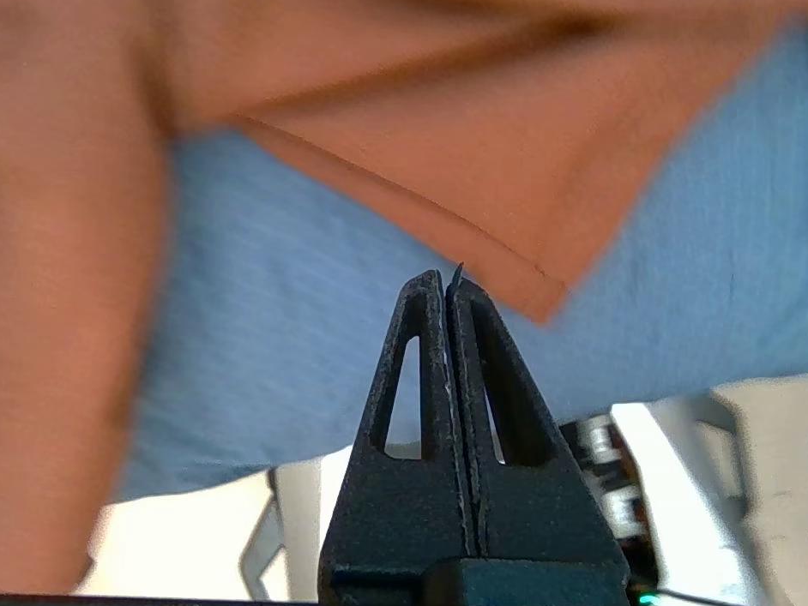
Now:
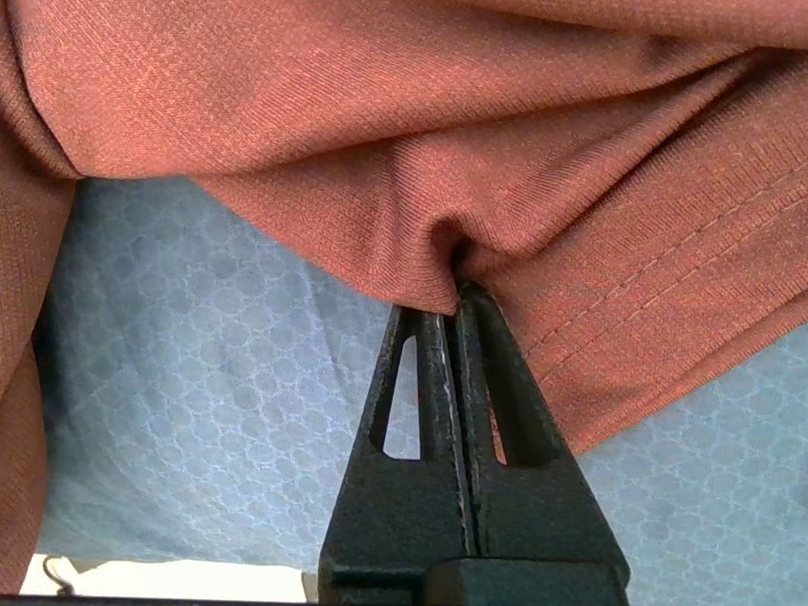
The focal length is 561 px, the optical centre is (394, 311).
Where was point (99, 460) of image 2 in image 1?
[178, 385]
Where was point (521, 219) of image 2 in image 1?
[477, 166]
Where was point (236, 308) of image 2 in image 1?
[289, 249]
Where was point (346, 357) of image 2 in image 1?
[368, 273]
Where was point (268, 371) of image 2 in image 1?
[313, 291]
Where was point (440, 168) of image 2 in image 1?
[434, 139]
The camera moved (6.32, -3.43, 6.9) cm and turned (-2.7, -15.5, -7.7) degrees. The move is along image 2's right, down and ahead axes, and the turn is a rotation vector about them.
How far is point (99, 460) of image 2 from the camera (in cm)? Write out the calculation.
Match in image 1: (178, 385)
Lens distortion: small
Without the rotation = (178, 385) rotated by (2.7, 15.5, 7.7) degrees = (334, 337)
Shift in x = 334 - 99 = 235 px
Pixels from centre = 334 - 394 = -60 px
Depth = (focal length * move right - pixels from centre * move ahead) / shift = (561 * 6.32 - (-60) * 6.9) / 235 = (3545.52 - (-414)) / 235 = 3959.52 / 235 = 16.8 cm
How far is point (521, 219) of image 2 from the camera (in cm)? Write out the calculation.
Match in image 1: (477, 166)
Lens distortion: small
Without the rotation = (477, 166) rotated by (2.7, 15.5, 7.7) degrees = (668, 148)
Shift in x = 668 - 521 = 147 px
Pixels from centre = 668 - 394 = 274 px
Depth = (focal length * move right - pixels from centre * move ahead) / shift = (561 * 6.32 - 274 * 6.9) / 147 = (3545.52 - 1890.6) / 147 = 1654.92 / 147 = 11.3 cm
